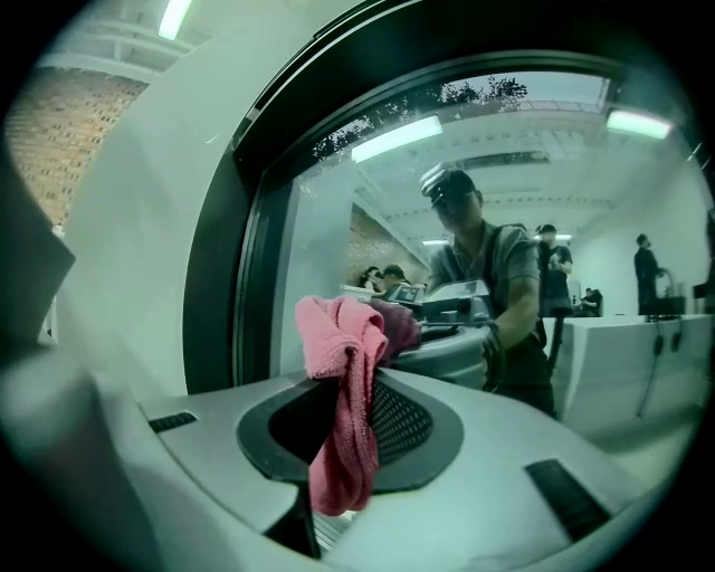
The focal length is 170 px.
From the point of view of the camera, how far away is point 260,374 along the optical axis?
0.330 m

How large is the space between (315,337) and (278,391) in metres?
0.036

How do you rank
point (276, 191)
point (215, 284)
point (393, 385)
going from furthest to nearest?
1. point (276, 191)
2. point (215, 284)
3. point (393, 385)

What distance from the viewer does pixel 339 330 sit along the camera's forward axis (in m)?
0.095

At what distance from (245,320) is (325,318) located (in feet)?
0.978

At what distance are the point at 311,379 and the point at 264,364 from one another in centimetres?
34.5

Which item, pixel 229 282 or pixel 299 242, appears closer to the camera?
pixel 229 282

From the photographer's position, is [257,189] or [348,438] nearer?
[348,438]

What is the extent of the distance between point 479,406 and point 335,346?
2.78 inches

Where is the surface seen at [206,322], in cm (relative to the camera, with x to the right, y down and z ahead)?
(-27.5, 7.0, 24.9)

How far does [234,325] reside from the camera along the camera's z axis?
29.2 centimetres

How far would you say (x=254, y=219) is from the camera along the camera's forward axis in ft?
1.039

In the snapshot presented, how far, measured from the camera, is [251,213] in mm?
313

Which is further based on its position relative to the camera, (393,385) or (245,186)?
(245,186)

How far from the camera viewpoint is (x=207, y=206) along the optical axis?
24.0 cm

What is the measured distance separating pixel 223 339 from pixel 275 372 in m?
0.153

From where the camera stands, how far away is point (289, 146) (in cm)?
25.8

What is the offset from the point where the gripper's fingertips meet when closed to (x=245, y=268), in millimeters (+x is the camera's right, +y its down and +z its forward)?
(-216, -85, 203)

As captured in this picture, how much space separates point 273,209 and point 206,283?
215 mm

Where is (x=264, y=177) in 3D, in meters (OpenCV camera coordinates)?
(-0.208, -0.247, 0.322)

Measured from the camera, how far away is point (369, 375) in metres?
0.086

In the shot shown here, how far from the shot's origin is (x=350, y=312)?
10.4 cm

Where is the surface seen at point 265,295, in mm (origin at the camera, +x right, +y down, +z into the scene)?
(-198, 25, 348)

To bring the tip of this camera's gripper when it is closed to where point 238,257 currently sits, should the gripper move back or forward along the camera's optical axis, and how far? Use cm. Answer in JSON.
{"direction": "forward", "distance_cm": 19.5}

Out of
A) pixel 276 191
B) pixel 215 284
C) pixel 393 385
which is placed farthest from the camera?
pixel 276 191

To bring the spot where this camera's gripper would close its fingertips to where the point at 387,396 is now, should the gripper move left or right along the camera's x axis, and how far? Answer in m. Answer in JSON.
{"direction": "right", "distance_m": 0.024}

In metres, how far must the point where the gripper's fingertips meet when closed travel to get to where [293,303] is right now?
0.345
